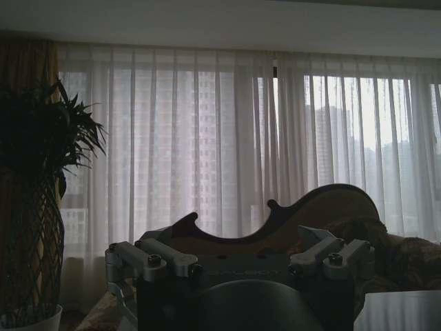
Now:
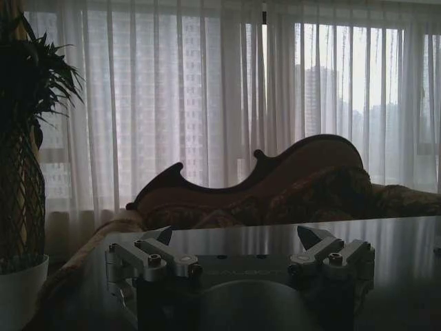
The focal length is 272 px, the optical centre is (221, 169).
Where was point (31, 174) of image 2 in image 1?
[53, 224]
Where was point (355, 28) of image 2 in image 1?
[362, 80]
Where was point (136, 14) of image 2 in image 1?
[156, 72]
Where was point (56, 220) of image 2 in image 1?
[71, 265]
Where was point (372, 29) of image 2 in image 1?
[378, 80]
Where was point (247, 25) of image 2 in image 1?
[258, 79]
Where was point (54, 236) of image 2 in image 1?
[68, 284]
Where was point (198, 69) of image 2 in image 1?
[212, 121]
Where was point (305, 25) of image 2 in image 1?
[314, 78]
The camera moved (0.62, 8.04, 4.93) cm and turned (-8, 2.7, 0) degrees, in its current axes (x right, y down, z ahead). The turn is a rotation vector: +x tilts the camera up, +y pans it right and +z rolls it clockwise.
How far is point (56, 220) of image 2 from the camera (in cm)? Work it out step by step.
In image 1: (71, 265)
Lens distortion: small
Corrected for the turn = (71, 265) rotated by (8, -2.7, 0) degrees = (60, 226)
Parallax in y = 226 - 220 = 6 px, too small to triangulate
Estimated depth ≈ 224.9 cm
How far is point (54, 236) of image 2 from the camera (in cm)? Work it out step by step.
In image 1: (68, 284)
Lens distortion: small
Corrected for the turn = (68, 284) rotated by (8, -2.7, 0) degrees = (59, 244)
Parallax in y = 244 - 236 = 8 px, too small to triangulate
Estimated depth ≈ 225.2 cm
